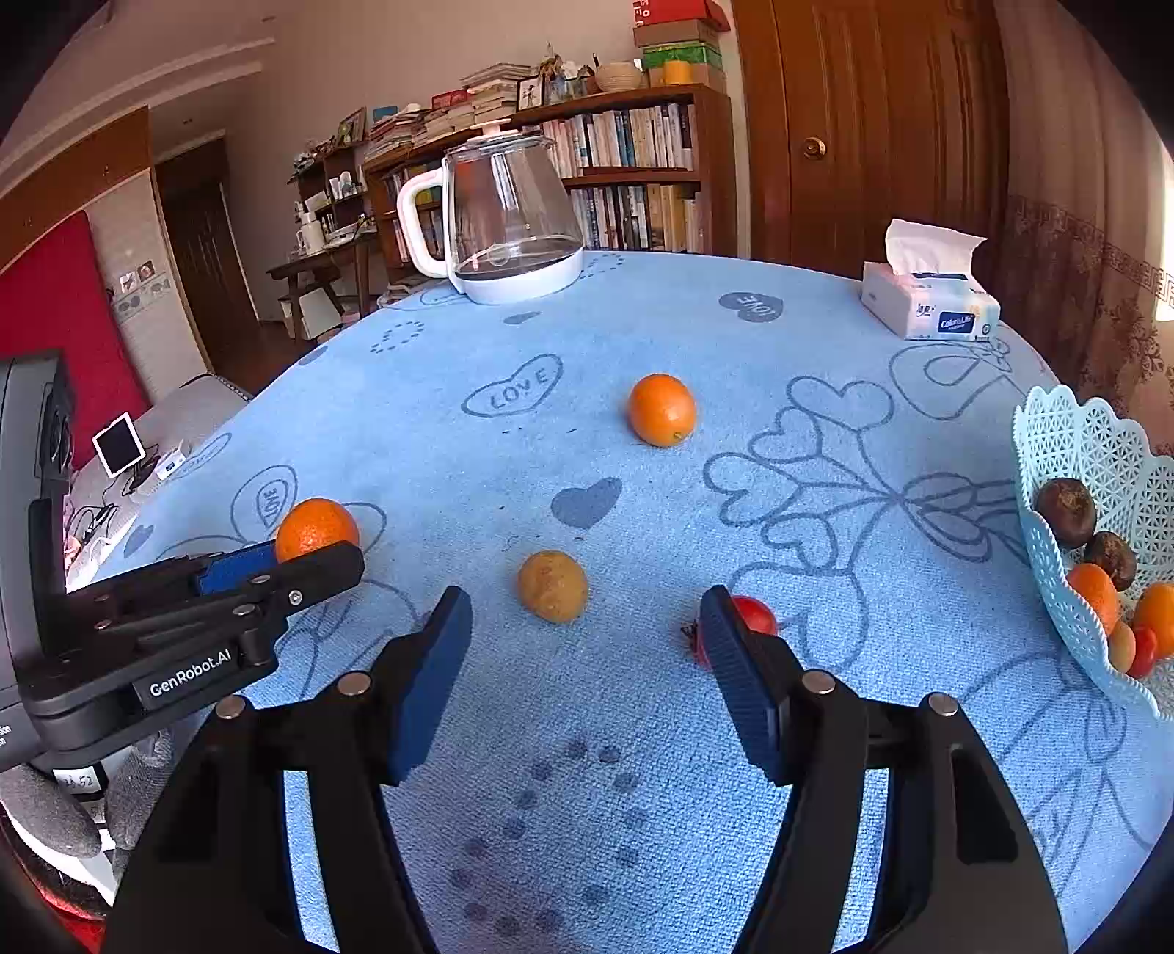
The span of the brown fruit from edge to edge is 0.029 m.
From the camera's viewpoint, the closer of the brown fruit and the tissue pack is the brown fruit.
